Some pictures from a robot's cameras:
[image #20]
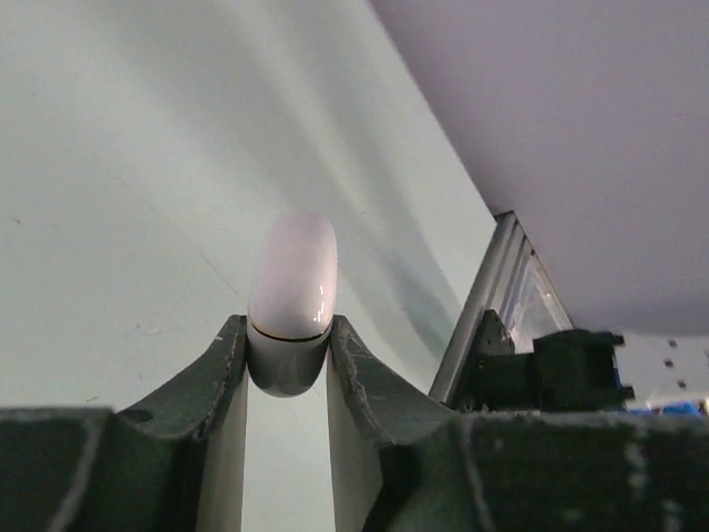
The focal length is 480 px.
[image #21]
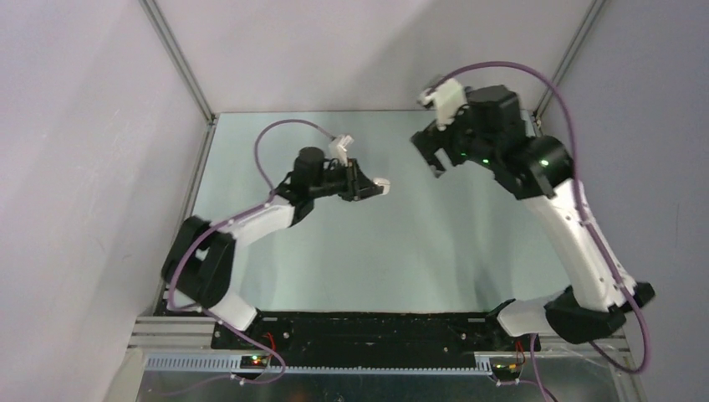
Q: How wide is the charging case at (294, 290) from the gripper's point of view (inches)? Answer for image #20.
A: 0.9
